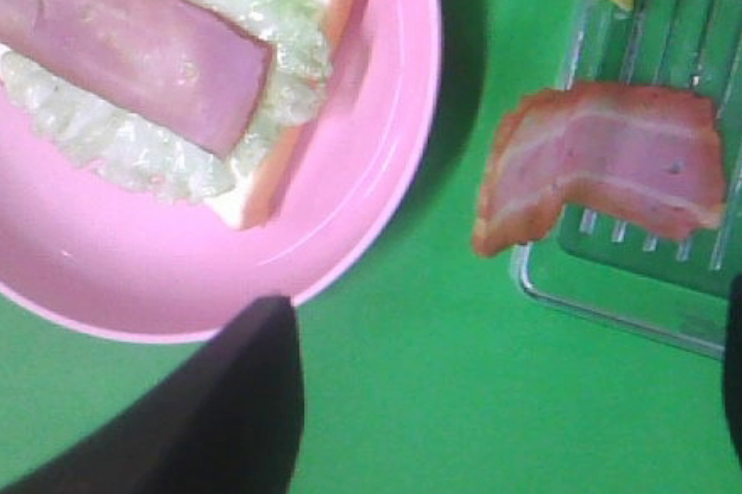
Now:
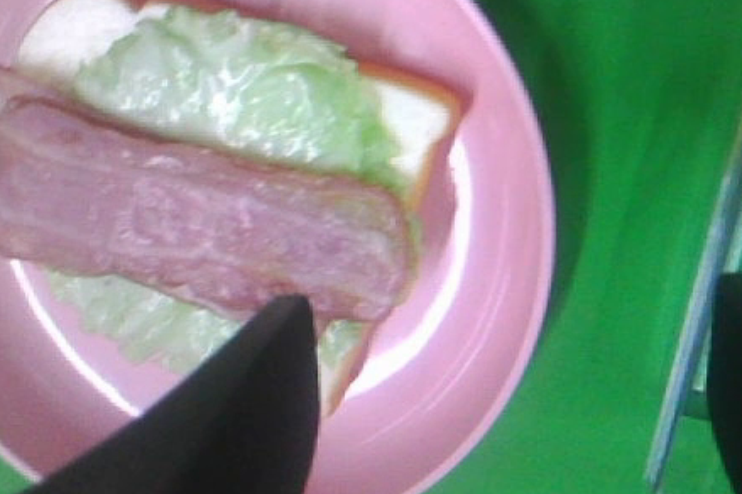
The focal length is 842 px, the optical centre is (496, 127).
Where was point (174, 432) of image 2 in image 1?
on the gripper
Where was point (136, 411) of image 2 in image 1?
[76, 229]
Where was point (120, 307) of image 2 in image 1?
[66, 111]
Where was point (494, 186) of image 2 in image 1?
[398, 27]
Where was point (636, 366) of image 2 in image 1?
hidden
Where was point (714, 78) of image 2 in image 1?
out of view
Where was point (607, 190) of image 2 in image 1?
[501, 41]
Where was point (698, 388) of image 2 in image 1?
[574, 227]
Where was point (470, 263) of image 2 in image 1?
[376, 100]
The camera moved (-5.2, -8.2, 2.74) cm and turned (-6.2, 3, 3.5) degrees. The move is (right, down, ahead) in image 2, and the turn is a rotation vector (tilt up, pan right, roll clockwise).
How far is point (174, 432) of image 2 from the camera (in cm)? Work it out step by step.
Match in image 1: it moves with the camera, so can't triangulate
Estimated depth ≈ 8.2 cm
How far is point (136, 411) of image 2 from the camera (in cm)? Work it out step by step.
Match in image 1: (76, 229)
Lens distortion: small
Corrected for the turn = (76, 229) rotated by (6.2, -3, -3.5) degrees = (28, 166)
Disparity in y = 166 - 411 = -245 px
Pixels from centre = 166 - 127 = 39 px
Depth = (focal length × move down - pixels from centre × move ahead) / disparity = (842 × (-8.2) - 39 × 2.74) / (-245) = (-6904.4 - 106.86) / (-245) = -7011.26 / (-245) = 28.6 cm
